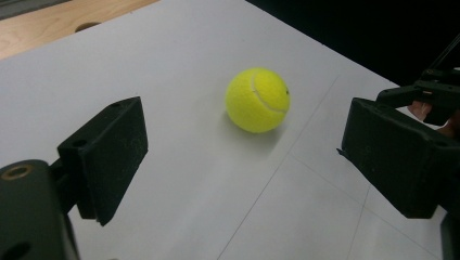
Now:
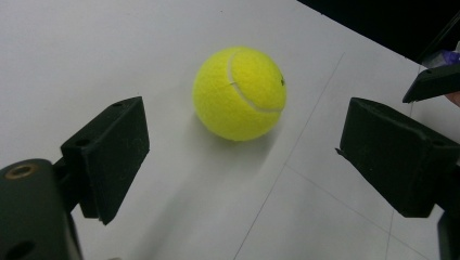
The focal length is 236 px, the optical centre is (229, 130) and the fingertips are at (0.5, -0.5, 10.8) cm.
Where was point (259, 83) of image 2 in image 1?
[272, 92]
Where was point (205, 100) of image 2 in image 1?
[235, 101]
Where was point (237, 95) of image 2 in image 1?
[257, 98]
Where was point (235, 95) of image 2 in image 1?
[256, 99]
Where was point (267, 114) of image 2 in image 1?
[276, 112]
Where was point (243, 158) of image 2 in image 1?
[257, 146]
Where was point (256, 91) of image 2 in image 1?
[269, 97]
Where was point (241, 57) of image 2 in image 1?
[260, 75]
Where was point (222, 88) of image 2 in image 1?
[247, 94]
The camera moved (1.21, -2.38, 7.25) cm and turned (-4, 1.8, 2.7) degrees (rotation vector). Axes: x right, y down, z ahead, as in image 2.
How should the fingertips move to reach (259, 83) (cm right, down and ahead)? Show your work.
Match in image 1: (272, 92)
Lens distortion: small
Corrected for the turn = (272, 92) rotated by (4, -1.8, -2.7) degrees = (263, 73)
Shift in y = 73 - 83 = -10 px
Pixels from centre = 73 - 130 = -57 px
Depth = (focal length · move down - pixels from centre · move ahead) / shift = (236 · (-2.38) - (-57) · 7.25) / (-10) = (-561.68 - (-413.25)) / (-10) = -148.43 / (-10) = 14.8 cm
Right of the camera = (x - centre x) · depth / focal length = (259 - 229) · 14.8 / 236 = 1.9 cm
Down from the camera = (y - centre y) · depth / focal length = (83 - 130) · 14.8 / 236 = -2.9 cm
From the fingertips = (right, down, depth) - fingertips = (1.9, -2.9, 14.8) - (0.5, -0.5, 10.8) = (1.4, -2.4, 4.0) cm
If I closed now, would that point be between the fingertips? no
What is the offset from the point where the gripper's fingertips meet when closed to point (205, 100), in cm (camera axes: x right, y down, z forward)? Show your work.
Match in image 1: (235, 101)
Lens distortion: small
Corrected for the turn = (235, 101) rotated by (4, -1.8, -2.7) degrees = (226, 84)
Shift in x = 226 - 205 = 21 px
Pixels from centre = 226 - 229 = -3 px
Depth = (focal length · move right - pixels from centre · move ahead) / shift = (236 · 1.21 - (-3) · 7.25) / 21 = (285.56 - (-21.75)) / 21 = 307.31 / 21 = 14.6 cm
Right of the camera = (x - centre x) · depth / focal length = (205 - 229) · 14.6 / 236 = -1.5 cm
Down from the camera = (y - centre y) · depth / focal length = (100 - 130) · 14.6 / 236 = -1.9 cm
From the fingertips = (right, down, depth) - fingertips = (-1.5, -1.9, 14.6) - (0.5, -0.5, 10.8) = (-2.0, -1.4, 3.8) cm
If I closed now, would that point be between the fingertips? no
